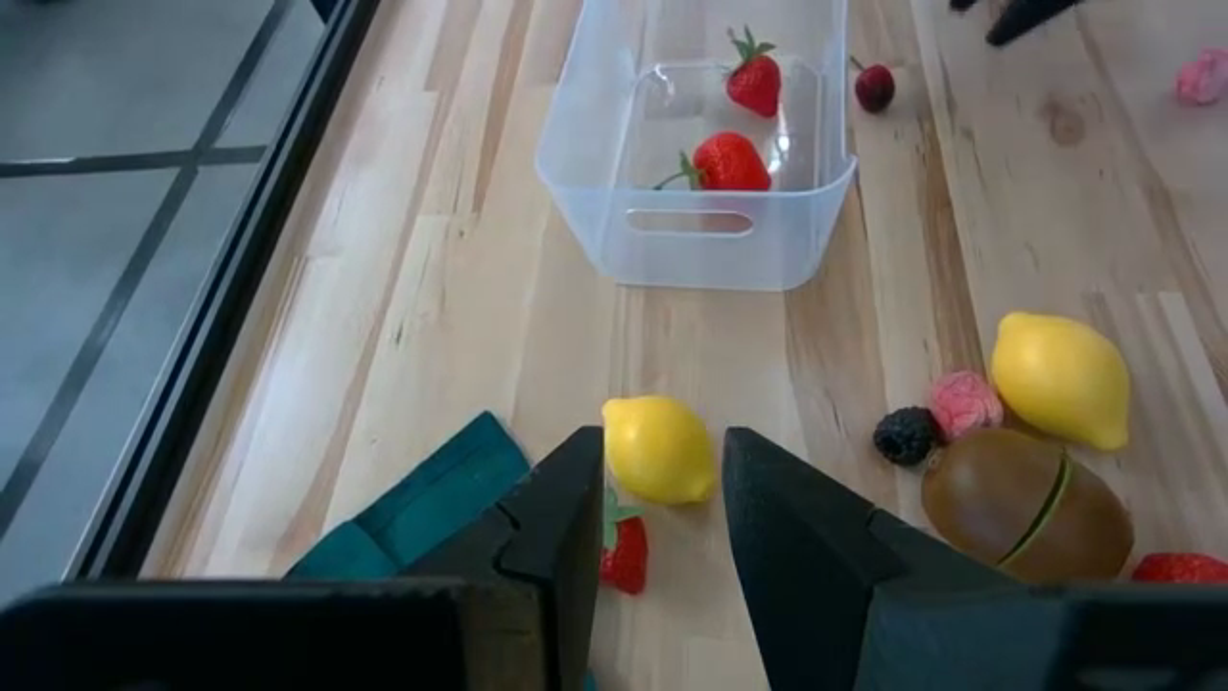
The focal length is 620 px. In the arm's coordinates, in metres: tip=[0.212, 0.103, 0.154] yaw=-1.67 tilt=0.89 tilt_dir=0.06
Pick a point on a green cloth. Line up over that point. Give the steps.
Green cloth: at (413, 509)
Where the gripper would land: (728, 603)
Offset right in the picture ≈ -0.144 m
Offset up in the picture ≈ 0.045 m
Picture right, in the arm's axes = (cos(yaw), sin(yaw)) = (cos(-1.67), sin(-1.67)) = (-0.099, -0.995)
Picture up, in the arm's axes = (-sin(yaw), cos(yaw)) = (0.995, -0.099)
Move = offset right × picture right + offset up × picture up = -0.144 × (-0.099, -0.995) + 0.045 × (0.995, -0.099) = (0.059, 0.139) m
Target = tip + move = (0.212, 0.103) + (0.059, 0.139) = (0.271, 0.242) m
Distance to move = √(0.059² + 0.139²) = 0.151 m
Lined up to begin with (within 0.02 m)? 0.151 ≥ 0.02, so no
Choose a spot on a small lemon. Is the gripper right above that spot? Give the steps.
Small lemon: at (659, 448)
Where the gripper would land: (728, 603)
Offset right in the picture ≈ -0.022 m
Offset up in the picture ≈ 0.057 m
Picture right, in the arm's axes = (cos(yaw), sin(yaw)) = (cos(-1.67), sin(-1.67)) = (-0.099, -0.995)
Picture up, in the arm's axes = (-sin(yaw), cos(yaw)) = (0.995, -0.099)
Move = offset right × picture right + offset up × picture up = -0.022 × (-0.099, -0.995) + 0.057 × (0.995, -0.099) = (0.059, 0.016) m
Target = tip + move = (0.212, 0.103) + (0.059, 0.016) = (0.271, 0.119) m
Distance to move = √(0.059² + 0.016²) = 0.061 m
Lined up (within 0.02 m)? 0.061 ≥ 0.02, so no
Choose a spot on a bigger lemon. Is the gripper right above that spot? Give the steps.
Bigger lemon: at (1062, 379)
Where the gripper would land: (728, 603)
Offset right in the picture ≈ 0.138 m
Offset up in the picture ≈ 0.073 m
Picture right, in the arm's axes = (cos(yaw), sin(yaw)) = (cos(-1.67), sin(-1.67)) = (-0.099, -0.995)
Picture up, in the arm's axes = (-sin(yaw), cos(yaw)) = (0.995, -0.099)
Move = offset right × picture right + offset up × picture up = 0.138 × (-0.099, -0.995) + 0.073 × (0.995, -0.099) = (0.059, -0.145) m
Target = tip + move = (0.212, 0.103) + (0.059, -0.145) = (0.271, -0.042) m
Distance to move = √(0.059² + (-0.145)²) = 0.157 m
Lined up (within 0.02 m)? 0.157 ≥ 0.02, so no
